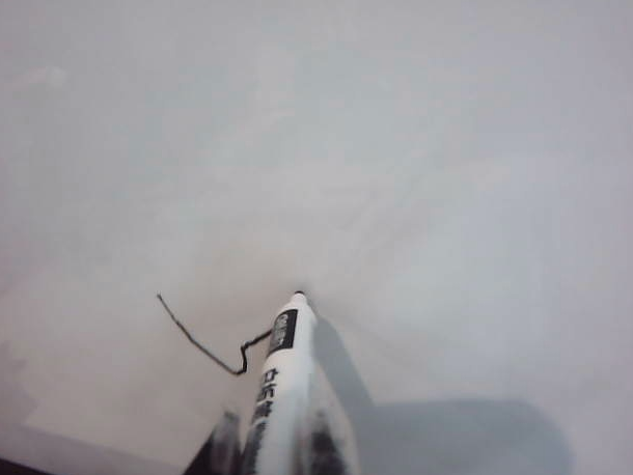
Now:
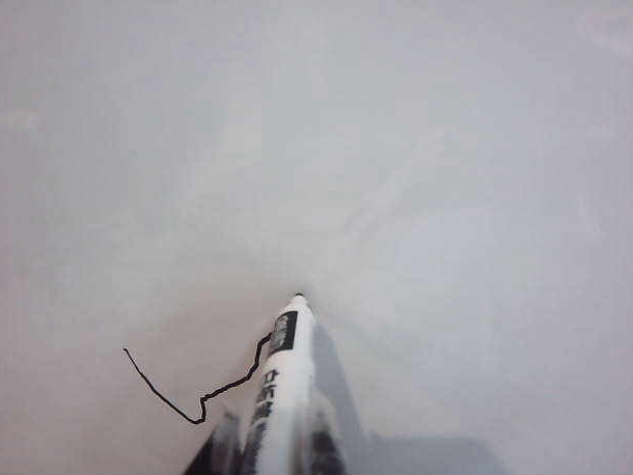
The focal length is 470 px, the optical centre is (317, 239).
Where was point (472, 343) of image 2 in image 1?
[557, 267]
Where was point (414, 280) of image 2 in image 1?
[483, 193]
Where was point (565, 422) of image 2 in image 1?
out of view
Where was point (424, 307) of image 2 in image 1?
[496, 225]
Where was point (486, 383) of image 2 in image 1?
[573, 314]
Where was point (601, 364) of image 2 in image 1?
out of view
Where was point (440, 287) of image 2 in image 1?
[516, 199]
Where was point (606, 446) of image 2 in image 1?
out of view
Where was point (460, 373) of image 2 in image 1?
[540, 304]
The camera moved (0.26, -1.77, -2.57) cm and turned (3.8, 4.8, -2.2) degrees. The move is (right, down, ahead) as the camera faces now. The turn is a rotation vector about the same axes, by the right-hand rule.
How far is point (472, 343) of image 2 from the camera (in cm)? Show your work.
Same point in image 1: (557, 267)
Lens distortion: small
Corrected for the turn = (557, 267) rotated by (-3.8, -4.8, 2.2) degrees = (509, 305)
Parallax in y = 305 - 343 = -38 px
Pixels from centre = 305 - 239 = 66 px
Depth = (focal length · move down - pixels from centre · move ahead) / parallax = (470 · (-1.77) - 66 · (-2.57)) / (-38) = (-831.9 - (-169.62)) / (-38) = -662.28 / (-38) = 17.4 cm
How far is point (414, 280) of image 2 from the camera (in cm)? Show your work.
Same point in image 1: (483, 193)
Lens distortion: small
Corrected for the turn = (483, 193) rotated by (-3.8, -4.8, 2.2) degrees = (440, 231)
Parallax in y = 231 - 280 = -49 px
Pixels from centre = 231 - 239 = -8 px
Depth = (focal length · move down - pixels from centre · move ahead) / parallax = (470 · (-1.77) - (-8) · (-2.57)) / (-49) = (-831.9 - 20.56) / (-49) = -852.46 / (-49) = 17.4 cm
